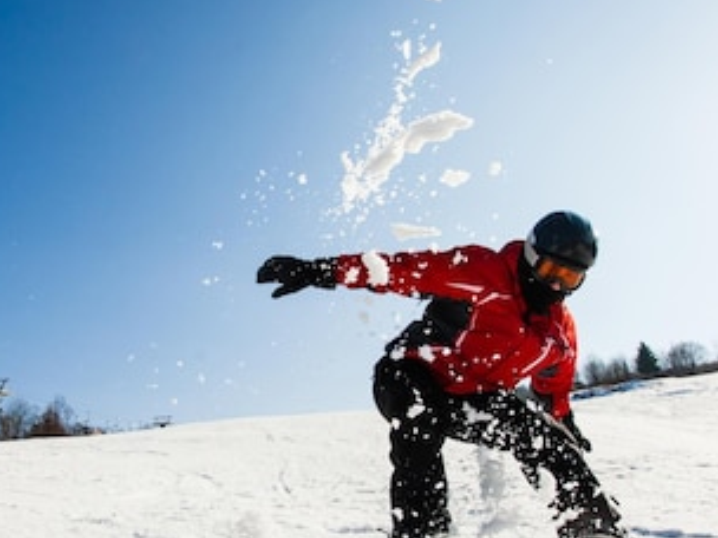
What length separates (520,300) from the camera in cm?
341

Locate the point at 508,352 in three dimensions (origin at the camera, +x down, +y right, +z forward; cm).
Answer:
(43, 72, 344)

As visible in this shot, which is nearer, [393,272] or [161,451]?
[393,272]

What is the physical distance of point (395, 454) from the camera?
333 centimetres

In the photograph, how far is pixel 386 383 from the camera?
3502mm

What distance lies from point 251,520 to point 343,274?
190 centimetres

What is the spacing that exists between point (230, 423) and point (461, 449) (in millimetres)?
5998

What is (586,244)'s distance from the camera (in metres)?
3.35

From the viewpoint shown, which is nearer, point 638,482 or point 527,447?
point 527,447

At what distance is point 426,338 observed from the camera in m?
3.57

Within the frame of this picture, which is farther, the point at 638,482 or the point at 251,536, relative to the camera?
the point at 638,482

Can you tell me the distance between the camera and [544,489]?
3.44 meters

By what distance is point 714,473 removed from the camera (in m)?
7.16

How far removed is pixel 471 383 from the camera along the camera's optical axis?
3.46 meters

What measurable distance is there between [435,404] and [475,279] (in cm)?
64

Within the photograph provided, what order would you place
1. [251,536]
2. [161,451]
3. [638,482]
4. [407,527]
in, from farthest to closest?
[161,451], [638,482], [251,536], [407,527]

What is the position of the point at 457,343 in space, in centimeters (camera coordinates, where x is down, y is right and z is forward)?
(39, 48, 348)

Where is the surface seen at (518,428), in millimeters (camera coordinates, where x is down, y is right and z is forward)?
(810, 780, 3479)

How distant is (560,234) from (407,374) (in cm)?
98

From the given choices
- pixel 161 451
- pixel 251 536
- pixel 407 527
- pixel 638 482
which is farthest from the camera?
pixel 161 451

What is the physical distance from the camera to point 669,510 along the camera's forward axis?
4987 millimetres

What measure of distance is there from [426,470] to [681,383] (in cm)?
4001

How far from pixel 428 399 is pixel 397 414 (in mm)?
167
